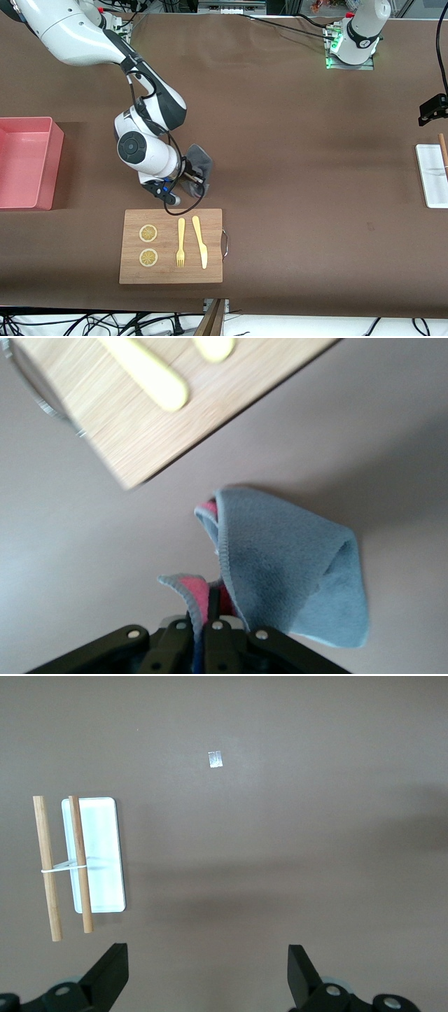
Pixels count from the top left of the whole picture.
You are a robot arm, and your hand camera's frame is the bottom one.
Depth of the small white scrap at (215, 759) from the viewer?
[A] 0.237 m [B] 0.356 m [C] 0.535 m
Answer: [C]
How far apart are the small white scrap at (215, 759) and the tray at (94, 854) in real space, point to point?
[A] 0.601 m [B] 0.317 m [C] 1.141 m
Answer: [B]
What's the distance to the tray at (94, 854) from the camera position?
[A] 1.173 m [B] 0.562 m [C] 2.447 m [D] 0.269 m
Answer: [B]
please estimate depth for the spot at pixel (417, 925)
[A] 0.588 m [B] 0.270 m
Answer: [A]
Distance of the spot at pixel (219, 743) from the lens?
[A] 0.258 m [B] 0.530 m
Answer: [B]
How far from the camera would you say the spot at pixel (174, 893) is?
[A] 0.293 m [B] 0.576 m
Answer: [B]
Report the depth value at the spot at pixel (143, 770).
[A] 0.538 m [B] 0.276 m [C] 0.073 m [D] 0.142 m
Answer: [A]
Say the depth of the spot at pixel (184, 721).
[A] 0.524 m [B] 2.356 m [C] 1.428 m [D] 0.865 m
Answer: [A]
